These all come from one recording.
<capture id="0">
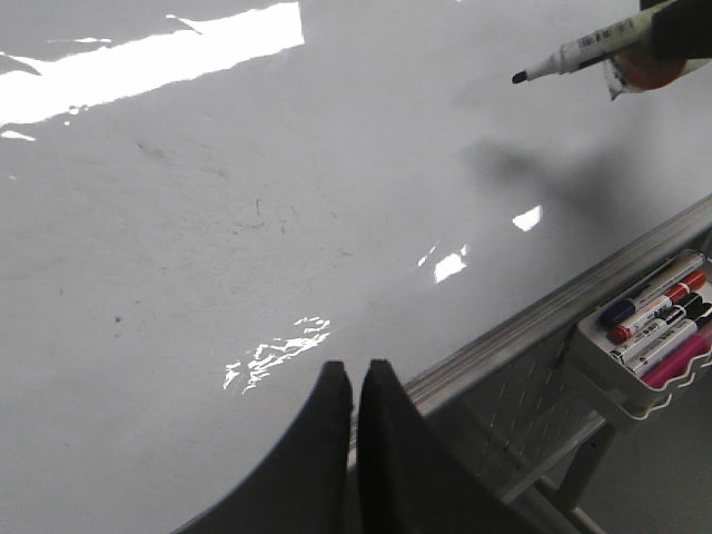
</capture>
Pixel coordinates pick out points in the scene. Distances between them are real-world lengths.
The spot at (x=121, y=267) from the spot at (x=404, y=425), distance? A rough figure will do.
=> 163mm
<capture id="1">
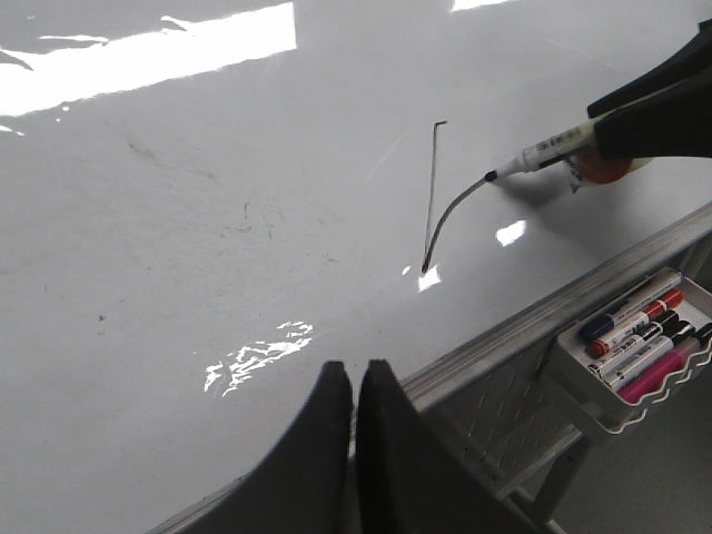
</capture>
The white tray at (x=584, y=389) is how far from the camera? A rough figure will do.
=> 482mm
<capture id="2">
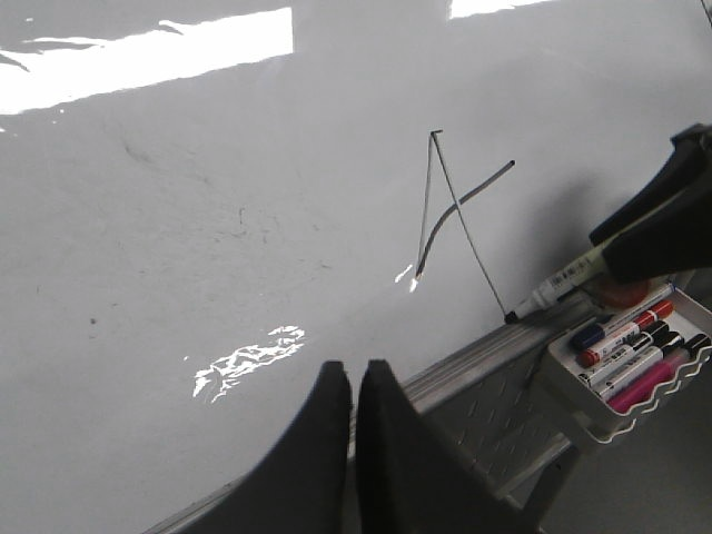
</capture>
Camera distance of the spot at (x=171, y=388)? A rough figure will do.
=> 218mm
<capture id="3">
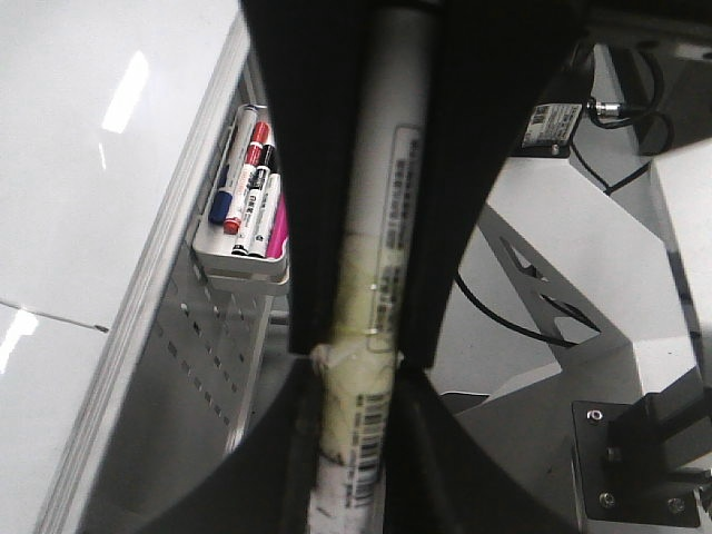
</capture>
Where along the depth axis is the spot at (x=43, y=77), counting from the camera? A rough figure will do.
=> 305mm
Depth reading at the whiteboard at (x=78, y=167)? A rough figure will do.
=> 305mm
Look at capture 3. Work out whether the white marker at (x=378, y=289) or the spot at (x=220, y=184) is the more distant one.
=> the spot at (x=220, y=184)
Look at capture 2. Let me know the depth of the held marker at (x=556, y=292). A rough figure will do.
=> 325mm
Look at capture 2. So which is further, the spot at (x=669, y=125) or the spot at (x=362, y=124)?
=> the spot at (x=669, y=125)
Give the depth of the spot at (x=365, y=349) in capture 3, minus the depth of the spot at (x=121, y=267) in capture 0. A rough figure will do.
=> -116mm
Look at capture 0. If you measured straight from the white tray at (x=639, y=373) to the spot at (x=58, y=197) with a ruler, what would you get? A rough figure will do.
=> 453mm
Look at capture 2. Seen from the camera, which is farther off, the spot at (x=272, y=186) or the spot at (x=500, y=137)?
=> the spot at (x=500, y=137)
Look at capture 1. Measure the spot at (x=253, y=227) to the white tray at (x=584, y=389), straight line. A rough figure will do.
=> 368mm
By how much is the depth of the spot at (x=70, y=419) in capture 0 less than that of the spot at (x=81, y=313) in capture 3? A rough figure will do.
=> 82mm
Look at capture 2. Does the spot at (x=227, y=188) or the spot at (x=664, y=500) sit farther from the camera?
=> the spot at (x=664, y=500)
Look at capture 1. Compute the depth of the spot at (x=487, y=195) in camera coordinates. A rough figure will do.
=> 312mm
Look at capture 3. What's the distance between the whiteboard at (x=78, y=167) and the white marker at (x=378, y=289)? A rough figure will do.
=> 270mm
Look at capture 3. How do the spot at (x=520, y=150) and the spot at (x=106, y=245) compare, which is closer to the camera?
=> the spot at (x=106, y=245)
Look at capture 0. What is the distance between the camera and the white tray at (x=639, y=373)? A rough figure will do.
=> 467mm
